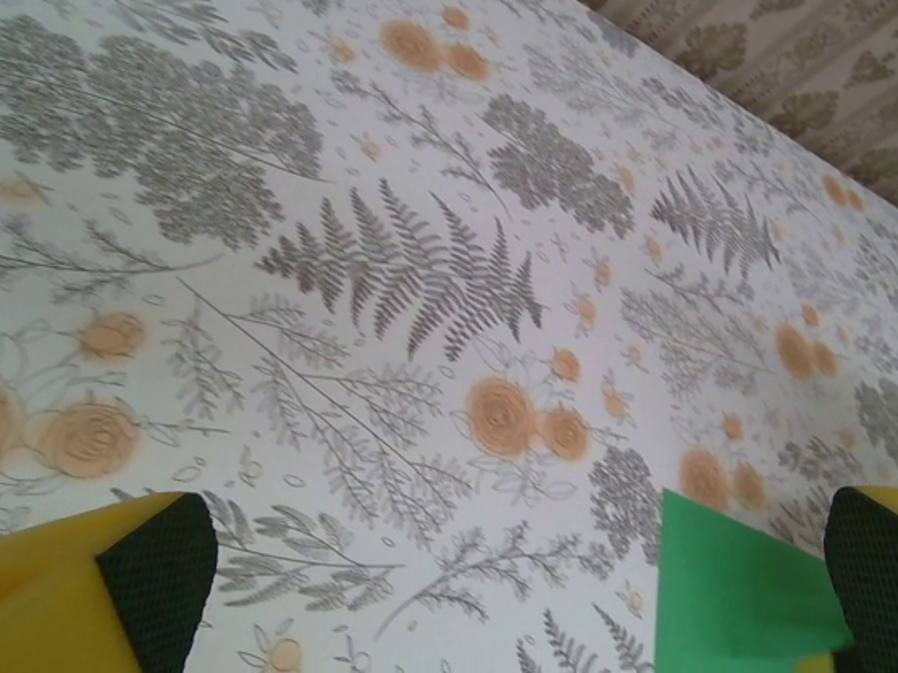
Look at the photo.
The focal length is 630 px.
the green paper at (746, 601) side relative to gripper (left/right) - Right
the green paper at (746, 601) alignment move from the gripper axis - 13.7 cm to the right; 24.9 cm down
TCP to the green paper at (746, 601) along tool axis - 17.6 cm
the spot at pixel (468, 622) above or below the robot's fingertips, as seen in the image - Below
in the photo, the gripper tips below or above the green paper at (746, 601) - Above
